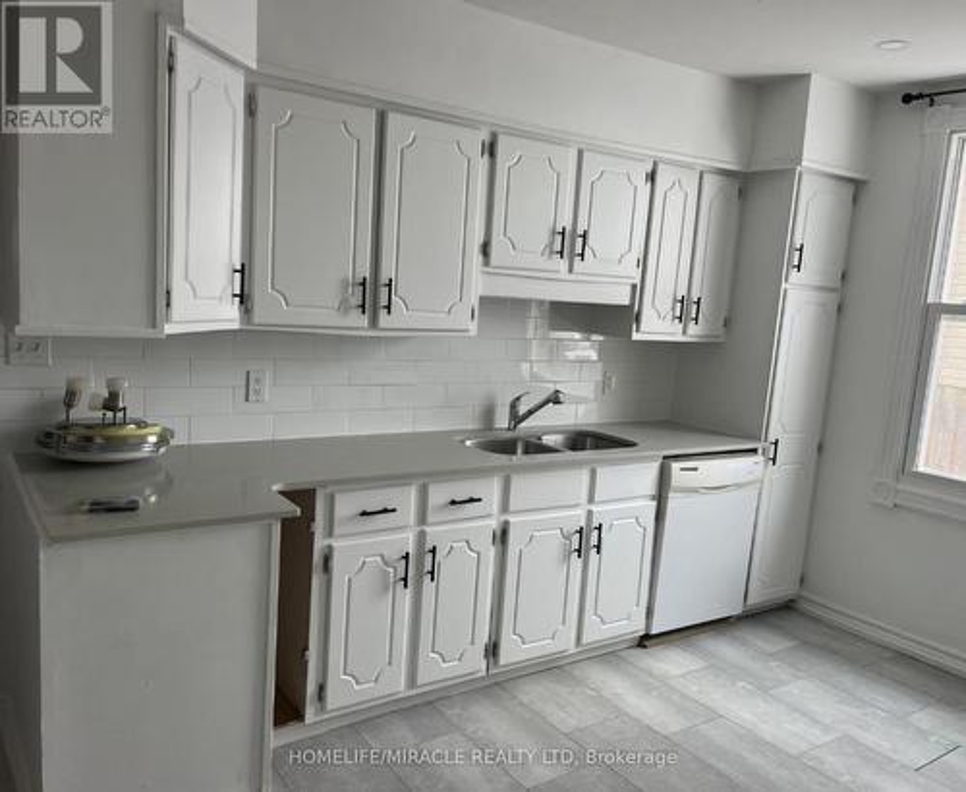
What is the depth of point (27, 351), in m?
2.553
